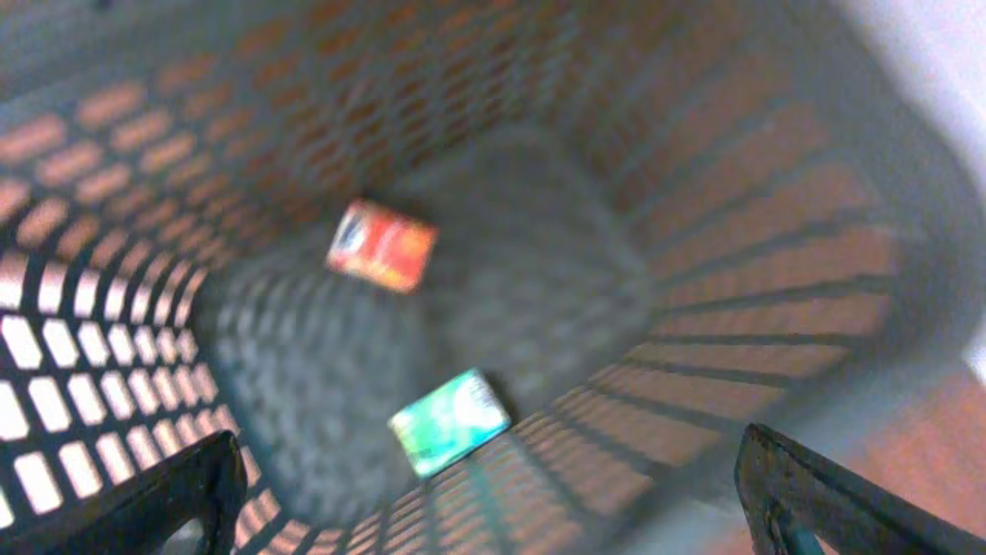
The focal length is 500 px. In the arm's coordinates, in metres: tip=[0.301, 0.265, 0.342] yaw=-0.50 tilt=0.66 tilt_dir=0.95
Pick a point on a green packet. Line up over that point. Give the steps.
Green packet: at (456, 418)
Going straight down, the gripper lands at: (454, 398)
Offset right in the image ≈ 0.002 m
Offset up in the image ≈ -0.015 m
Image right, in the arm's axes = (cos(yaw), sin(yaw)) = (cos(-0.50), sin(-0.50)) = (0.878, -0.479)
Image up, in the arm's axes = (-sin(yaw), cos(yaw)) = (0.479, 0.878)
Move = offset right * image right + offset up * image up = 0.002 * (0.878, -0.479) + (-0.015) * (0.479, 0.878) = (-0.005, -0.014) m
New position = tip + move = (0.301, 0.265) + (-0.005, -0.014) = (0.296, 0.251) m
Distance to move = sqrt((-0.005)^2 + (-0.014)^2) = 0.015 m
Lined up before moving (within 0.02 m)? 0.015 < 0.02, so yes
